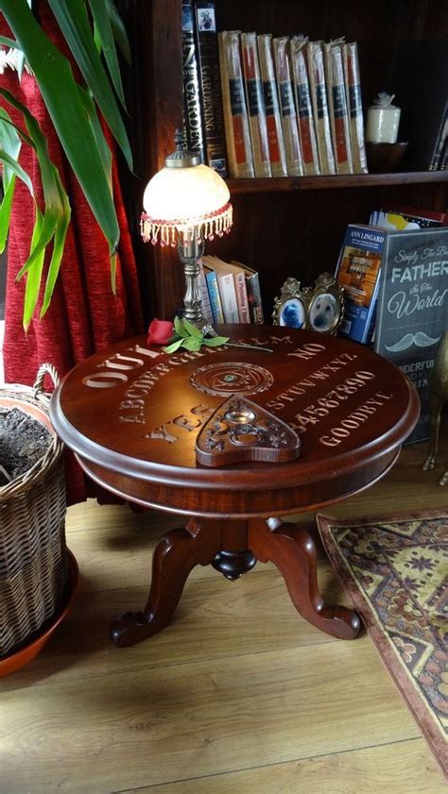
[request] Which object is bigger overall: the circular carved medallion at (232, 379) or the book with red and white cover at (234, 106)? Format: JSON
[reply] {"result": "book with red and white cover"}
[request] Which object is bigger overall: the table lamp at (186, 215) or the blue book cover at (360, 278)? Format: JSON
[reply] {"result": "table lamp"}
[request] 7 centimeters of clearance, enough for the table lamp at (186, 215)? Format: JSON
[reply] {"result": false}
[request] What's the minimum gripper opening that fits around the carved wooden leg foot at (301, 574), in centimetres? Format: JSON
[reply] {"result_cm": 7}
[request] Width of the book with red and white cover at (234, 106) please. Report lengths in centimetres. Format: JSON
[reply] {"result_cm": 4}
